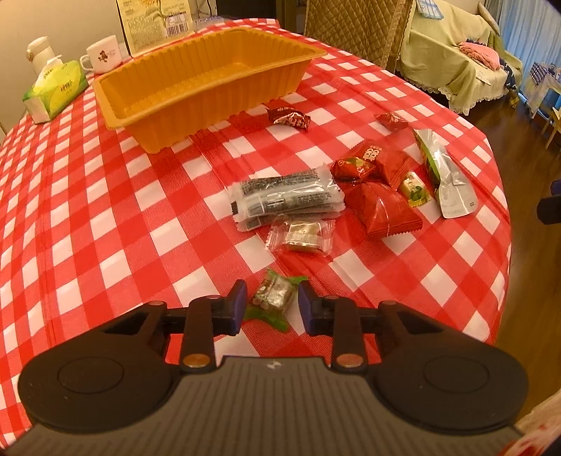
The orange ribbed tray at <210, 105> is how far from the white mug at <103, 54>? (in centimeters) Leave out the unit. 47.0
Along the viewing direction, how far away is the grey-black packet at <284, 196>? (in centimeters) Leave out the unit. 19.8
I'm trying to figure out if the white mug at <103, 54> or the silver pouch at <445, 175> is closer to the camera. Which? silver pouch
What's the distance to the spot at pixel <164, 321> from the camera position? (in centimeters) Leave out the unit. 8.6
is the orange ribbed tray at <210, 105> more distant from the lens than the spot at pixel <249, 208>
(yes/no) Yes
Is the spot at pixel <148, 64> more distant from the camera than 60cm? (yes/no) No
